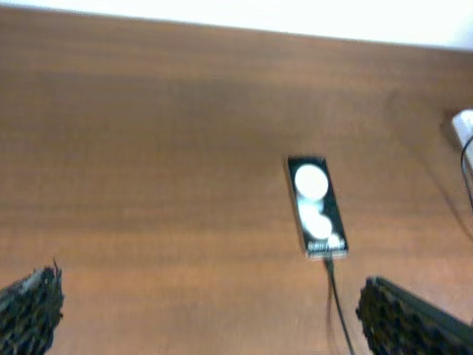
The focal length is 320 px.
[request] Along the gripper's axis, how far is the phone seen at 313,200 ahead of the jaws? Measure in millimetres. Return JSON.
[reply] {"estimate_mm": 371}
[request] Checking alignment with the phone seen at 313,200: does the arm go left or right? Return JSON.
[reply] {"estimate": "right"}
